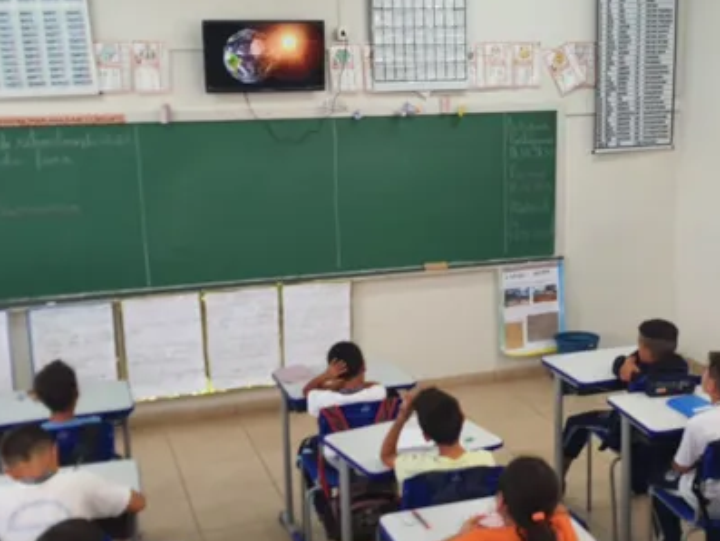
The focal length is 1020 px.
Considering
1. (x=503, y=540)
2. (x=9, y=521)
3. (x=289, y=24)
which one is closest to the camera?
(x=503, y=540)

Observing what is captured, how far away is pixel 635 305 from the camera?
7193mm

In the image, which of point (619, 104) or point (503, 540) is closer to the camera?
point (503, 540)

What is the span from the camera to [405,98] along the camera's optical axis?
21.1ft

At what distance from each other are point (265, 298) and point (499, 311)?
1586 mm

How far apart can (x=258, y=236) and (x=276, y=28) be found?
4.12ft

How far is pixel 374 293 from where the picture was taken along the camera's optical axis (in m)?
6.65

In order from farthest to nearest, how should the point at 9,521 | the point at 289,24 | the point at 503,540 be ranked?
the point at 289,24 > the point at 9,521 > the point at 503,540

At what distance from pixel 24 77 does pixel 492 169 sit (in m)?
2.85

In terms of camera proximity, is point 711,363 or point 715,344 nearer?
point 711,363

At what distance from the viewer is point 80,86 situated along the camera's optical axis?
5.88 meters

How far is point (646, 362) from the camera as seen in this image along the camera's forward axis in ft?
15.0

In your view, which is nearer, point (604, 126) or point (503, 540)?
point (503, 540)

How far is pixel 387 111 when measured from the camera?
640 centimetres

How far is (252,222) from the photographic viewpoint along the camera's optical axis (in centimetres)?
636

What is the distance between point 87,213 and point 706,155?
157 inches

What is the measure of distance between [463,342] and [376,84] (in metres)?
1.81

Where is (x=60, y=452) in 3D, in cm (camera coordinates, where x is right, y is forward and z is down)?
(-119, 428, 73)

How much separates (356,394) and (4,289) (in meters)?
2.61

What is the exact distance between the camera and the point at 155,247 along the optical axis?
20.4 ft

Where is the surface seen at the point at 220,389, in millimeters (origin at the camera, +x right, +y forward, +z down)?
(-849, 6440, 732)

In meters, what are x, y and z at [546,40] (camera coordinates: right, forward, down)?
(1.22, 6.61, -1.51)

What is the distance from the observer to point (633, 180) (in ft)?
22.9
